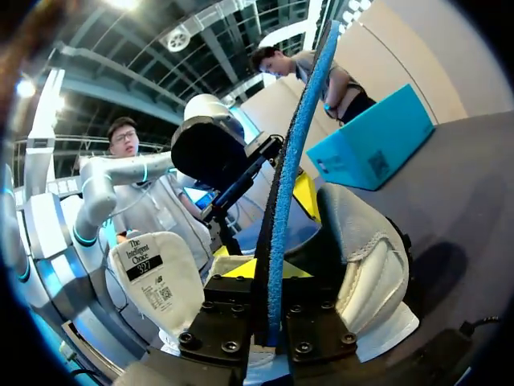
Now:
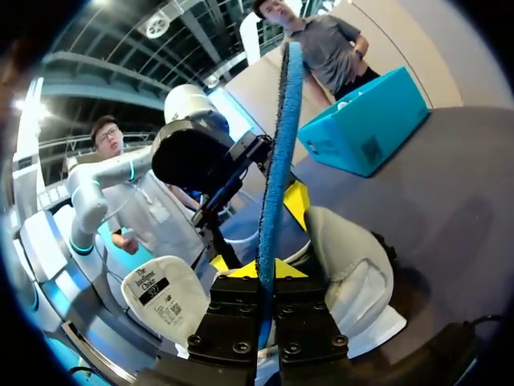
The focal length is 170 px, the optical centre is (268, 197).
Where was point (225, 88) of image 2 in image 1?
[240, 108]
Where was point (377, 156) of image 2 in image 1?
[384, 169]
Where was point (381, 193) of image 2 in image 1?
[388, 203]
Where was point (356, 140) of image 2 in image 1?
[363, 153]
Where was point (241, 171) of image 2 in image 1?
[253, 170]
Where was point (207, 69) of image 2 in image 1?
[224, 89]
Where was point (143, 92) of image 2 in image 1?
[160, 105]
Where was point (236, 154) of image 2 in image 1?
[250, 151]
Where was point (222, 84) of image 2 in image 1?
[237, 104]
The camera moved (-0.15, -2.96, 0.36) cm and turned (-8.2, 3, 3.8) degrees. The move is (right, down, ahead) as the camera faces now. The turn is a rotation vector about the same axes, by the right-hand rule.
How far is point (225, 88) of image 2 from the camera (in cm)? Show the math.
Same point in image 1: (240, 108)
Lens distortion: too large to triangulate
Estimated depth ≈ 171.8 cm
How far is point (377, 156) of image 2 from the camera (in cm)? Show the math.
Same point in image 1: (384, 169)
Lens distortion: too large to triangulate
Estimated depth ≈ 27.8 cm
